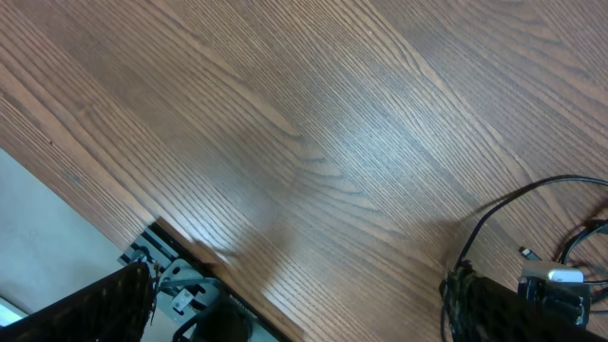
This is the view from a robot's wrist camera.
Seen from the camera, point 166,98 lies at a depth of 362 millimeters.
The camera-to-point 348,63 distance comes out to 355 millimeters.
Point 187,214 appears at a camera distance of 382 millimeters.
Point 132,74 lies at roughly 358 millimeters from the camera.
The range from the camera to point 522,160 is 369 millimeters.
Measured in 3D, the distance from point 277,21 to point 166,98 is 157 millimeters.
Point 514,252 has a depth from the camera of 386 millimeters.
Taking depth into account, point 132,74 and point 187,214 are 177 millimeters apart.
